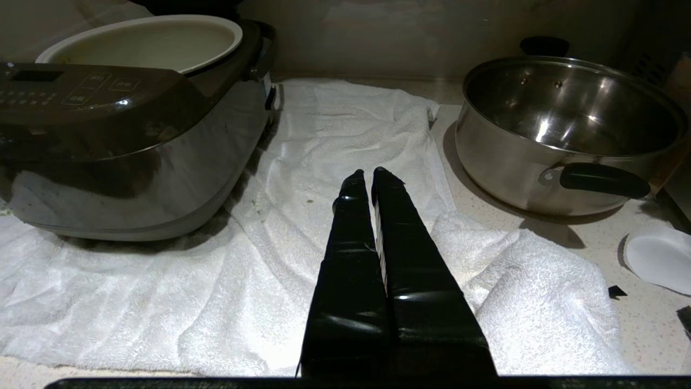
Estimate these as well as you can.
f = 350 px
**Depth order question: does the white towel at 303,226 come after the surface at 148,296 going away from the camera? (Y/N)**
Y

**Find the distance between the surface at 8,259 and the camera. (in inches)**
Approximately 15.6 inches.

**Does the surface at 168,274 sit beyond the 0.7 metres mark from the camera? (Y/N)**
N

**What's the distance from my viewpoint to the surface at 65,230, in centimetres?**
35.7 centimetres.

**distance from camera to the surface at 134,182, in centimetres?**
I'd estimate 31.4 centimetres.

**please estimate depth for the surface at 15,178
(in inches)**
Roughly 12.2 inches.

